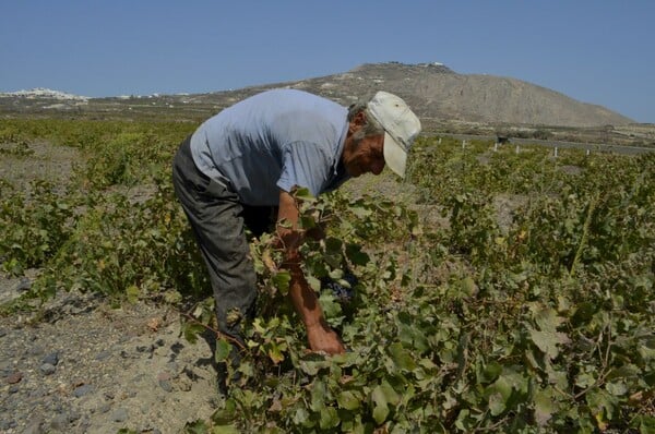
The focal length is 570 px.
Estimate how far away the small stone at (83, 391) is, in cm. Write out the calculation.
Edge pixels: (73, 393), (92, 387)
True size ≈ 9.0 cm
Size in pixels = sqrt((92 - 73)^2 + (393 - 387)^2) = 20 px
Distance = focal length * true size / size in pixels = 570 * 9.0 / 20 = 256.5 cm
